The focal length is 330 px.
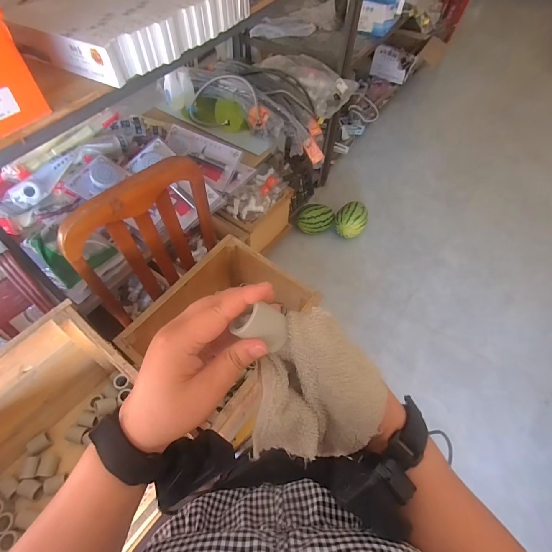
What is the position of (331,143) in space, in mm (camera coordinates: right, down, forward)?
(306, -743, 1924)

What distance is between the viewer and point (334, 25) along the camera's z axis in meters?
1.866

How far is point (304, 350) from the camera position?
0.242m

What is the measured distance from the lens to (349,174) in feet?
7.335

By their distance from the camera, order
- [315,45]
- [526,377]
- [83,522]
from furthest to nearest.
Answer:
1. [315,45]
2. [526,377]
3. [83,522]

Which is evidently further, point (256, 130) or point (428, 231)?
point (428, 231)

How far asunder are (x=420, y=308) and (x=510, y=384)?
1.500 feet

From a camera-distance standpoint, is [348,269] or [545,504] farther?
[348,269]

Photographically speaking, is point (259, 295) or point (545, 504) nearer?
point (259, 295)

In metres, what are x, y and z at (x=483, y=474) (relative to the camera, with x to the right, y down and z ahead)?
(0.761, 0.734, 1.255)

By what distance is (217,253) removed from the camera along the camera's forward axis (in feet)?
2.951

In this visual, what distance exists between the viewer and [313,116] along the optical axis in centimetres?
149.8

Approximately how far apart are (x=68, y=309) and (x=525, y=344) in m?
1.744

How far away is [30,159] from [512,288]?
210.0cm

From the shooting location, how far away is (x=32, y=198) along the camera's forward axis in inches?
40.02

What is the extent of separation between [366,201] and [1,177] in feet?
5.819

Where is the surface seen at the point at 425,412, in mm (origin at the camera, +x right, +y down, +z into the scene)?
(606, 565, 1386)

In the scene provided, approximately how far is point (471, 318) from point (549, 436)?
1.730 ft

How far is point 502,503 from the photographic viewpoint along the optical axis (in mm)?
1215

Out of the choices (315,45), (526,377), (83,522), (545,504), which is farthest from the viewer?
(315,45)

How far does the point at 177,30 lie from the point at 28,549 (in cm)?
88.1

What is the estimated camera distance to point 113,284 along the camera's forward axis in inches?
38.69

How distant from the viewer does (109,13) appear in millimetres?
707
